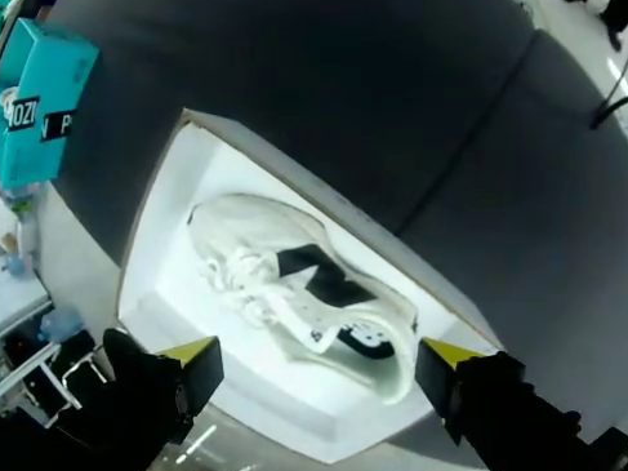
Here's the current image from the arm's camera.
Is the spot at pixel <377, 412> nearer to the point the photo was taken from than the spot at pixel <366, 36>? Nope
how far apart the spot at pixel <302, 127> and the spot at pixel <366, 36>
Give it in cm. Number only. 13.3
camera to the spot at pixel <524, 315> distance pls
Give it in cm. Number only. 28.7
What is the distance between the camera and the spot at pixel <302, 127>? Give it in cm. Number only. 28.5
